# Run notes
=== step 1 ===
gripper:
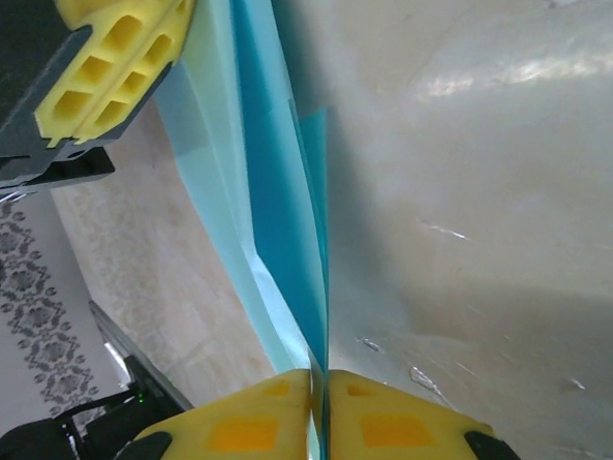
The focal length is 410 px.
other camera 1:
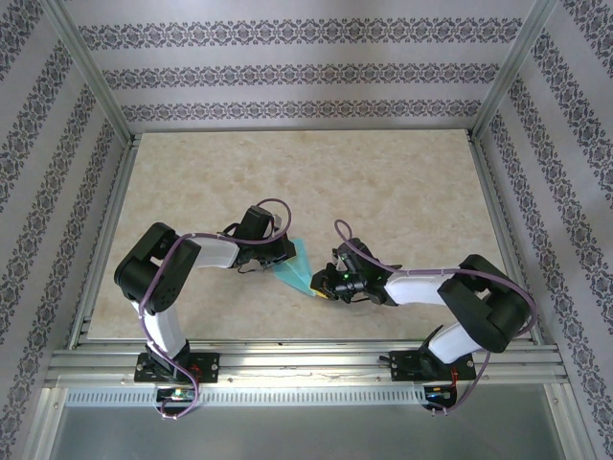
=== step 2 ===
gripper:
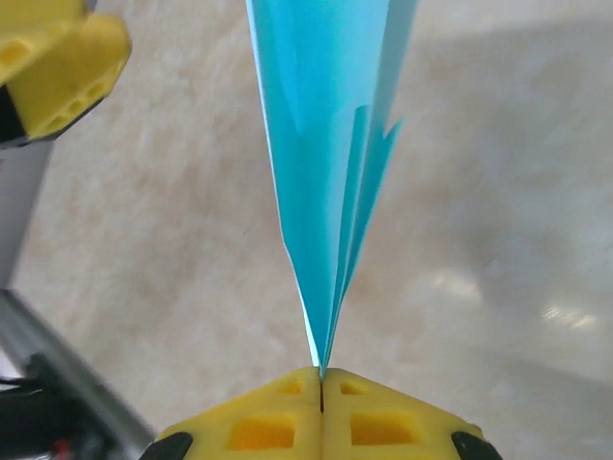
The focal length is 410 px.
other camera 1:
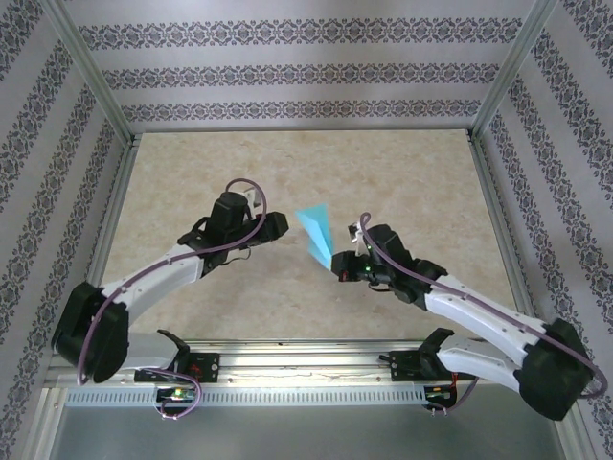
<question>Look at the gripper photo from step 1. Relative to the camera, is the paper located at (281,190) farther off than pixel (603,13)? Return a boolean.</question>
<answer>True</answer>
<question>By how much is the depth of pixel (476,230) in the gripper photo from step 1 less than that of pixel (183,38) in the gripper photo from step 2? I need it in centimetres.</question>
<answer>34.5 centimeters.</answer>
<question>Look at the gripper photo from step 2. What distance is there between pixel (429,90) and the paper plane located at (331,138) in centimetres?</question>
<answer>16.1 centimeters.</answer>
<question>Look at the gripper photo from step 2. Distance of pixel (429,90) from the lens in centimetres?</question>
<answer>23.3 centimeters.</answer>
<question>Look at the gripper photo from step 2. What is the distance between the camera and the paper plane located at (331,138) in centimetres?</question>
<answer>9.8 centimeters.</answer>
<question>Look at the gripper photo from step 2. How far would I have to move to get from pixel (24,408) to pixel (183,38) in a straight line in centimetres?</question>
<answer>38.9 centimeters.</answer>
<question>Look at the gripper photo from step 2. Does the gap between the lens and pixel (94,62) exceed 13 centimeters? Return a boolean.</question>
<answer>True</answer>
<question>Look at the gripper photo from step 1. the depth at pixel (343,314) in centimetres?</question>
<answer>11.1 centimeters.</answer>
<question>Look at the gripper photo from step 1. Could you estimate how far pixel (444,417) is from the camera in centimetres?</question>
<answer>6.7 centimeters.</answer>
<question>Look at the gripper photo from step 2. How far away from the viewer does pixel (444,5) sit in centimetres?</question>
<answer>23.8 centimeters.</answer>
